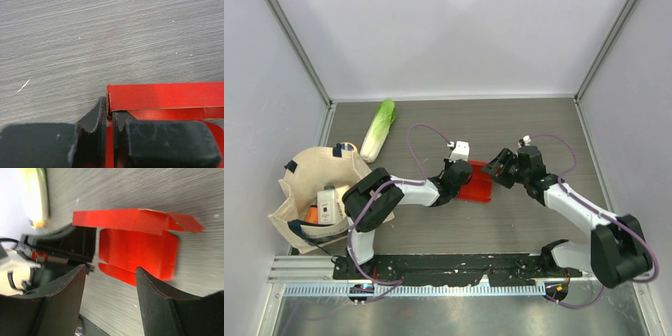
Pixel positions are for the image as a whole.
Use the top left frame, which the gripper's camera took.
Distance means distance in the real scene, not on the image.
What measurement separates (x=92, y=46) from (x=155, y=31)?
0.338 feet

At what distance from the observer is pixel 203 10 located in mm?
224

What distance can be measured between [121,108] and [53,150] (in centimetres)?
7.3

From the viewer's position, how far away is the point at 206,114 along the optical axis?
17.1cm

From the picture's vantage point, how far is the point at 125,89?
0.354ft

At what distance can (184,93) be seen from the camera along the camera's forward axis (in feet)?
0.352

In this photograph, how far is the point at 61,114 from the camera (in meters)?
0.190

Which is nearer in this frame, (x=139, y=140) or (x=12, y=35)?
(x=139, y=140)

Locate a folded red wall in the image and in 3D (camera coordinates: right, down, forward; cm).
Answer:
(164, 96), at (4.0, 0.9, 10.5)

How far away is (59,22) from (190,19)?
21.6 cm

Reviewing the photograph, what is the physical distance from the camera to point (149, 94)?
0.106 metres

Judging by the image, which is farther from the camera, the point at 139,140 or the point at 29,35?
the point at 29,35

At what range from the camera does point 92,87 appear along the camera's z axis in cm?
19.8

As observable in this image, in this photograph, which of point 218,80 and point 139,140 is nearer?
point 139,140

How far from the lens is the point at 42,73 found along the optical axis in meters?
0.208

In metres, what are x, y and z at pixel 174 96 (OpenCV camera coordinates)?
(0.048, 0.009, 0.106)

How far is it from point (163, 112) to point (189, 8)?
7.19 inches

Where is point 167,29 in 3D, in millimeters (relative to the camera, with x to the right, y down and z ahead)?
(88, -87, 218)
